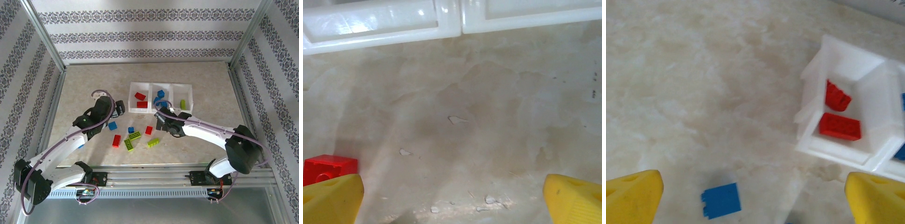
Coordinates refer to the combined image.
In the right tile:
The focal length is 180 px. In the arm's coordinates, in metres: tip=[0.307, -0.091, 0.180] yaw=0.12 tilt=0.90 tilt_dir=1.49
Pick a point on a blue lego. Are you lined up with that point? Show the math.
Blue lego: at (721, 200)
Going straight down, the gripper lands at: (723, 188)
Gap right in the picture ≈ -0.001 m
Gap up in the picture ≈ -0.013 m
Picture right, in the arm's axes = (cos(yaw), sin(yaw)) = (cos(0.12), sin(0.12)) = (0.993, 0.120)
Picture up, in the arm's axes = (-sin(yaw), cos(yaw)) = (-0.120, 0.993)
Move = gap right × picture right + gap up × picture up = -0.001 × (0.993, 0.120) + (-0.013) × (-0.120, 0.993) = (0.001, -0.013) m
Target = tip + move = (0.307, -0.091) + (0.001, -0.013) = (0.308, -0.104) m
Distance to move = √(0.001² + (-0.013)²) = 0.013 m
Lined up (within 0.02 m)? 0.013 < 0.02, so yes
